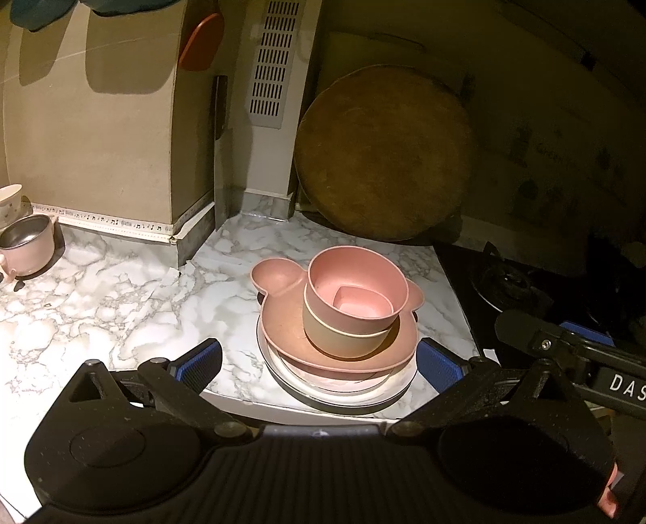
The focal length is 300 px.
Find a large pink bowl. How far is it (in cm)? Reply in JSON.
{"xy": [357, 292], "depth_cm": 36.2}
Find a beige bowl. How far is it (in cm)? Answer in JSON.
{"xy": [335, 342], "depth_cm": 32.0}
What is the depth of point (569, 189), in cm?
67.1
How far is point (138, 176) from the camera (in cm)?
38.1
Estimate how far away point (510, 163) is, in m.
0.665
